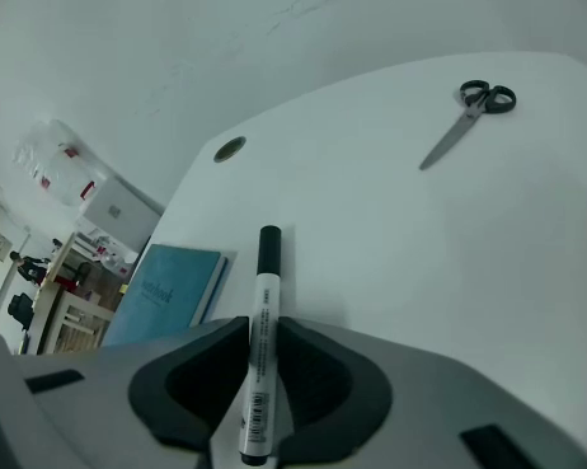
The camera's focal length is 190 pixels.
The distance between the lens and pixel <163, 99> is 461 mm.
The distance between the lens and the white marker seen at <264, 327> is 113 mm.
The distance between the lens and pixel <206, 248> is 184 mm.
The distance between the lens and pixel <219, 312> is 137 mm.
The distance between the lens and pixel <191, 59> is 371 mm.
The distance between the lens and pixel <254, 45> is 358 mm.
